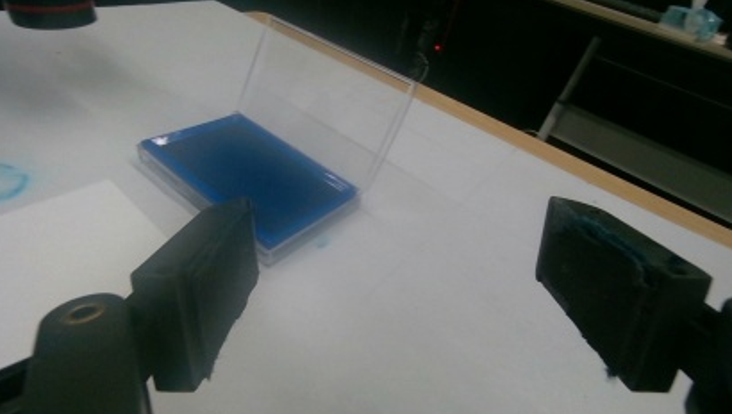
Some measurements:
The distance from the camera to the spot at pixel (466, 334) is 21.6 cm.
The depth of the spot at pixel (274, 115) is 31.0 cm.
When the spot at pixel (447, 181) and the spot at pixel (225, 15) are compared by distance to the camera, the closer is the spot at pixel (447, 181).
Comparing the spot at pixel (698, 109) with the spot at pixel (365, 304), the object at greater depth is the spot at pixel (698, 109).
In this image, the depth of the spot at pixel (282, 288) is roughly 21.6 cm.
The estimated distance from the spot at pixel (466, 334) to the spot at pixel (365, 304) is 5.9 cm.
